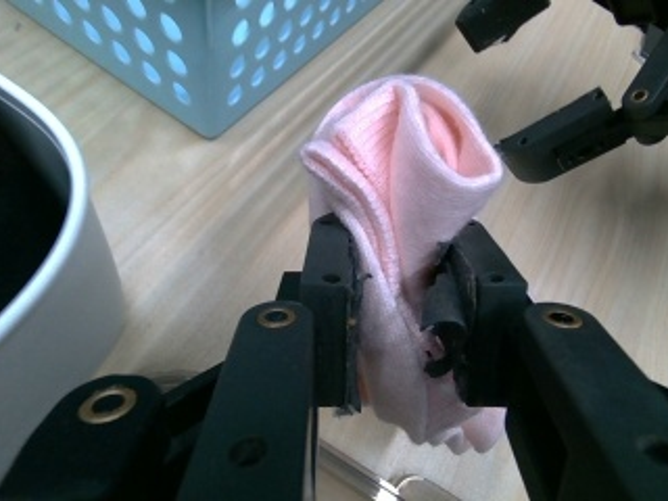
**Question:** What's the as-the-crow-flies distance from the folded pink cloth near (401,178) to the surface at (299,366)?
**Answer:** approx. 4.5 centimeters

**Question:** What is the distance between the camera and the folded pink cloth near (401,178)?
**Answer:** approx. 8.9 centimeters

**Question:** What is the direct line distance between the surface at (560,337) and the surface at (376,232)?
**Answer:** approx. 4.2 centimeters

**Question:** How much distance separates the camera from the surface at (49,26)?
**Answer:** approx. 20.5 centimeters

**Question:** distance camera the surface at (272,255)
**Answer:** approx. 18.5 centimeters

**Question:** Quick one: depth of the surface at (299,366)?
**Answer:** approx. 6.0 centimeters

